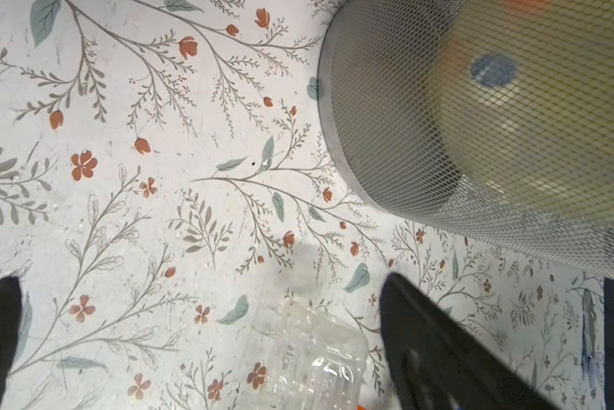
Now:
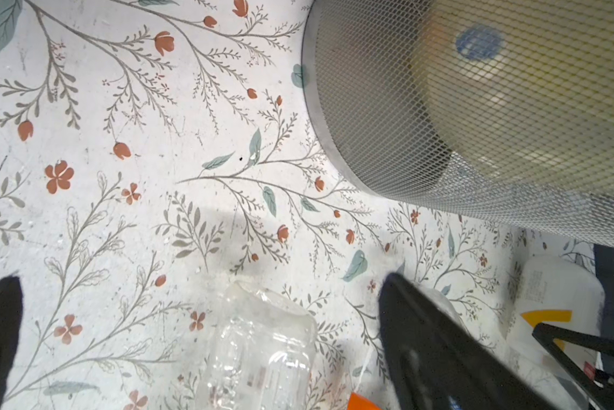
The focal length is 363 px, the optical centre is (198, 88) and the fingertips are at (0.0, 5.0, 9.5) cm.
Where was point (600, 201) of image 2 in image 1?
[602, 232]
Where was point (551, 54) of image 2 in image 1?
[561, 87]
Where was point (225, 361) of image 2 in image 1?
[225, 355]
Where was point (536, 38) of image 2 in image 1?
[548, 70]
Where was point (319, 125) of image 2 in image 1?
[331, 137]
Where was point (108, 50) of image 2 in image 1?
[136, 51]
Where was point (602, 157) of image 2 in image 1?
[605, 189]
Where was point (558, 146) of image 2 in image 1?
[564, 176]
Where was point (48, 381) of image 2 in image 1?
[61, 354]
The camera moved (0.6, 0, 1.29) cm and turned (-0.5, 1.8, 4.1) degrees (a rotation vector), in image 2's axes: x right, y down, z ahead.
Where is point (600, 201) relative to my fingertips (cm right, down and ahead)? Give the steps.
Match in image 1: (602, 232)
Lens distortion: small
Corrected for the turn = (602, 232) rotated by (0.5, -1.8, -4.1) degrees = (585, 196)
Disparity in x = 585 - 600 = -15 px
Pixels from centre = 585 - 198 = 387 px
Depth = (focal length × move right - pixels from centre × move ahead) / disparity = (363 × 0.6 - 387 × 1.29) / (-15) = (217.8 - 499.23) / (-15) = -281.43 / (-15) = 18.8 cm
Right of the camera ≈ 21.0 cm
Down from the camera ≈ 5.4 cm
Offset = (right, down, depth) - fingertips = (21.0, 5.4, 18.8) - (0.0, 5.0, 9.5) = (21.0, 0.4, 9.3) cm
If I closed now, would that point be between the fingertips? no
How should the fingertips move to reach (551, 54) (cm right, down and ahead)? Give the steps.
Match in image 1: (561, 87)
Lens distortion: small
Corrected for the turn = (561, 87) rotated by (0.5, -1.8, -4.1) degrees = (538, 59)
Disparity in x = 538 - 551 = -13 px
Pixels from centre = 538 - 198 = 340 px
Depth = (focal length × move right - pixels from centre × move ahead) / disparity = (363 × 0.6 - 340 × 1.29) / (-13) = (217.8 - 438.6) / (-13) = -220.8 / (-13) = 17.0 cm
Right of the camera = (x - centre x) × depth / focal length = (551 - 198) × 17.0 / 363 = 16.5 cm
Down from the camera = (y - centre y) × depth / focal length = (54 - 88) × 17.0 / 363 = -1.6 cm
Offset = (right, down, depth) - fingertips = (16.5, -1.6, 17.0) - (0.0, 5.0, 9.5) = (16.5, -6.6, 7.5) cm
If I closed now, would that point be between the fingertips? no
